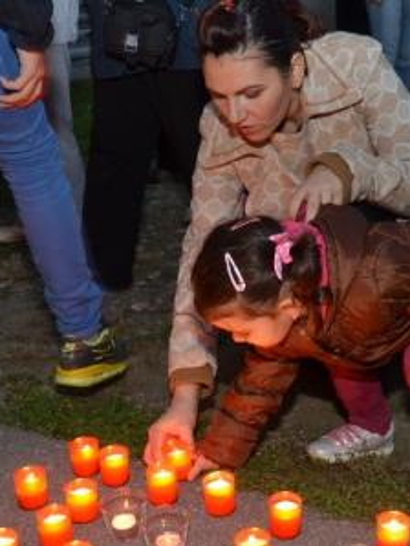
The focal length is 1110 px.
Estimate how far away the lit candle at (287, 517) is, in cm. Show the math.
Opposite edges: (285, 490), (285, 539)
True span ~ 14.0 cm
Apparent span = 539 - 490 = 49 px
Distance = focal length * true span / apparent span = 1110 * 14.0 / 49 = 317.1 cm
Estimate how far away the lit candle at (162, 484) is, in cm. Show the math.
Opposite edges: (161, 462), (161, 506)
True span ~ 13.1 cm
Apparent span = 506 - 462 = 44 px
Distance = focal length * true span / apparent span = 1110 * 13.1 / 44 = 330.5 cm
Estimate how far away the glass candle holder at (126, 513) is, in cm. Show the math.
Opposite edges: (124, 488), (124, 539)
True span ~ 14.9 cm
Apparent span = 539 - 488 = 51 px
Distance = focal length * true span / apparent span = 1110 * 14.9 / 51 = 324.3 cm
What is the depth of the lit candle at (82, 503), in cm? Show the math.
Opposite edges: (82, 478), (82, 523)
True span ~ 13.4 cm
Apparent span = 523 - 478 = 45 px
Distance = focal length * true span / apparent span = 1110 * 13.4 / 45 = 330.5 cm
